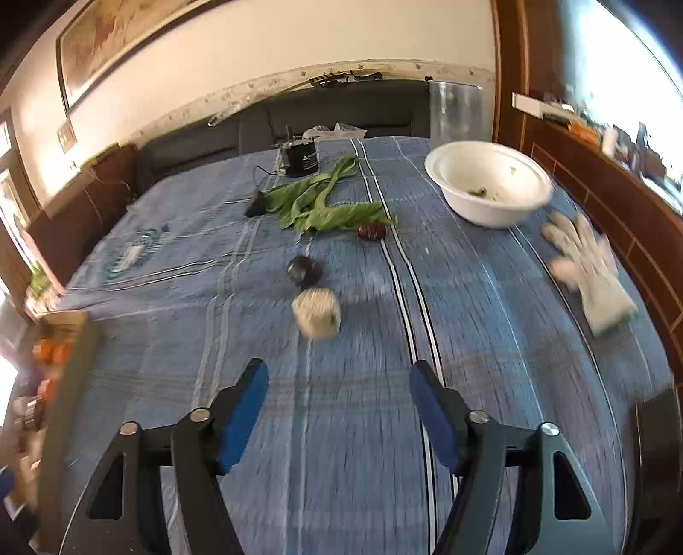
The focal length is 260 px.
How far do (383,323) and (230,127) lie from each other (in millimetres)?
1302

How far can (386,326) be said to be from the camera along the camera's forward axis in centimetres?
18.1

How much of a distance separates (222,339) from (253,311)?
3.4 cm

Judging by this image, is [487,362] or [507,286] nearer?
[487,362]

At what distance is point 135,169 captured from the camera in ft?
3.744

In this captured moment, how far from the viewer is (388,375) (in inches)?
6.24

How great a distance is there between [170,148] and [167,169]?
128 millimetres

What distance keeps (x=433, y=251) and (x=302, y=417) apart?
172mm

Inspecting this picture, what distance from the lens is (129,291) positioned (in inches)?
10.04

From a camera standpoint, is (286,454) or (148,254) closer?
(286,454)

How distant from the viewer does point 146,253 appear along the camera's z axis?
309 mm

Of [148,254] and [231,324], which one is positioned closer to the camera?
[231,324]

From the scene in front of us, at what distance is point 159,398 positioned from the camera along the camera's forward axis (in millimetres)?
159

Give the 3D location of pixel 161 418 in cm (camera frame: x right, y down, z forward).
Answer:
(-13.1, 9.3, 14.8)

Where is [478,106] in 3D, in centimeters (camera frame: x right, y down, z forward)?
(20.2, -27.0, 26.2)

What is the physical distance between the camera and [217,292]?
225 mm

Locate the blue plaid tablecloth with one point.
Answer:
[491, 342]

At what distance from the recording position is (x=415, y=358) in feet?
0.534
